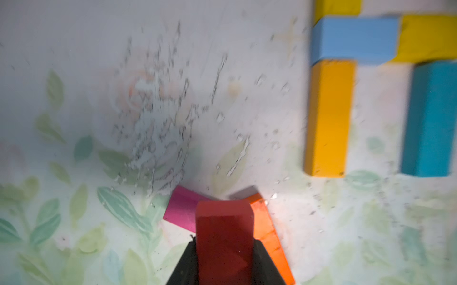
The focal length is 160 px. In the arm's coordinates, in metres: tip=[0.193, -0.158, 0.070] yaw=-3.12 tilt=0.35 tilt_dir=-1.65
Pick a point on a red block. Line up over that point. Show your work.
Red block: pixel (224, 219)
Where the gripper would land: (224, 241)
Error right in the picture: about 0.000 m
Error up in the picture: about 0.024 m
Picture right, in the arm's axes = (cos(yaw), sin(yaw)) = (cos(-3.12), sin(-3.12)) = (-1.000, -0.022)
Picture up, in the arm's axes = (-sin(yaw), cos(yaw)) = (0.022, -1.000)
Move = error right * picture right + error up * picture up = 0.000 * (-1.000, -0.022) + 0.024 * (0.022, -1.000) = (0.001, -0.024) m
Target = tip + move = (0.193, -0.158) + (0.001, -0.024) = (0.194, -0.182) m
Length of the move = sqrt(0.001^2 + (-0.024)^2) = 0.024 m
Already lined up (within 0.02 m)? 0.024 >= 0.02, so no
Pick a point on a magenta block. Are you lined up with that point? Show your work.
Magenta block: pixel (180, 212)
Where the gripper would land: (224, 241)
Error right in the picture: about -0.040 m
Error up in the picture: about -0.010 m (as if seen from straight overhead; perspective puts the point's pixel above the landing spot)
Picture right, in the arm's axes = (cos(yaw), sin(yaw)) = (cos(-3.12), sin(-3.12)) = (-1.000, -0.022)
Picture up, in the arm's axes = (-sin(yaw), cos(yaw)) = (0.022, -1.000)
Move = error right * picture right + error up * picture up = -0.040 * (-1.000, -0.022) + (-0.010) * (0.022, -1.000) = (0.040, 0.011) m
Target = tip + move = (0.193, -0.158) + (0.040, 0.011) = (0.233, -0.147) m
Length of the move = sqrt(0.040^2 + 0.011^2) = 0.041 m
Lined up (within 0.02 m)? 0.041 >= 0.02, so no
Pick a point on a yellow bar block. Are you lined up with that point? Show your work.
Yellow bar block: pixel (345, 11)
Where the gripper would land: (224, 241)
Error right in the picture: about 0.093 m
Error up in the picture: about 0.145 m
Picture right, in the arm's axes = (cos(yaw), sin(yaw)) = (cos(-3.12), sin(-3.12)) = (-1.000, -0.022)
Picture up, in the arm's axes = (-sin(yaw), cos(yaw)) = (0.022, -1.000)
Move = error right * picture right + error up * picture up = 0.093 * (-1.000, -0.022) + 0.145 * (0.022, -1.000) = (-0.090, -0.147) m
Target = tip + move = (0.193, -0.158) + (-0.090, -0.147) = (0.103, -0.305) m
Length of the move = sqrt((-0.090)^2 + (-0.147)^2) = 0.172 m
Lined up (within 0.02 m)? 0.172 >= 0.02, so no
